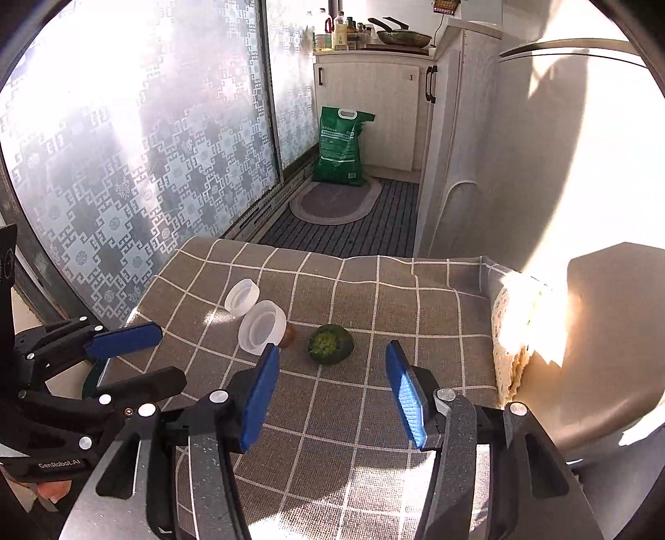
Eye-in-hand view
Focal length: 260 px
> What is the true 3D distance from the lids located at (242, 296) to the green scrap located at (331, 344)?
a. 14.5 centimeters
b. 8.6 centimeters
b
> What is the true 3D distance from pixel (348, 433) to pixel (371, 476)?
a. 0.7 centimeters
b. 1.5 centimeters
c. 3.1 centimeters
c
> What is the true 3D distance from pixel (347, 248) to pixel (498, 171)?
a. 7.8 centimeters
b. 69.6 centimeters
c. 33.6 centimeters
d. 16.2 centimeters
b
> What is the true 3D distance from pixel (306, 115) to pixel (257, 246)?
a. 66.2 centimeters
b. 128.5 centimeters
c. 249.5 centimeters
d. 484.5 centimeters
b
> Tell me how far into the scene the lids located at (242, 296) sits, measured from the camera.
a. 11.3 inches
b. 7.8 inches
b
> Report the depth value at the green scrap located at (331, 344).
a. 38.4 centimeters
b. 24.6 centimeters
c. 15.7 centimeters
c
